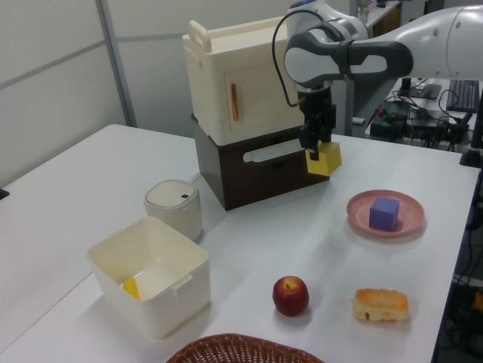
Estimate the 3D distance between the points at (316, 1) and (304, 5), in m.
0.026
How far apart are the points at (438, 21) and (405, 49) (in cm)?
6.0
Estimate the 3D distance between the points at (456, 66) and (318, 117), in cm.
40.2
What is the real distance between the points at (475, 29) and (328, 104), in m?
0.407
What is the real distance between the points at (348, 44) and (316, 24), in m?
0.169
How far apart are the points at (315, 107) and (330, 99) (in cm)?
4.0
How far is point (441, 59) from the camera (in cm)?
69.6
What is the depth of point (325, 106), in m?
1.025
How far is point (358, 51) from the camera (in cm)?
76.1
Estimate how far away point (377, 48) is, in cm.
73.6
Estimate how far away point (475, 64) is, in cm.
66.1
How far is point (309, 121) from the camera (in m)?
1.040
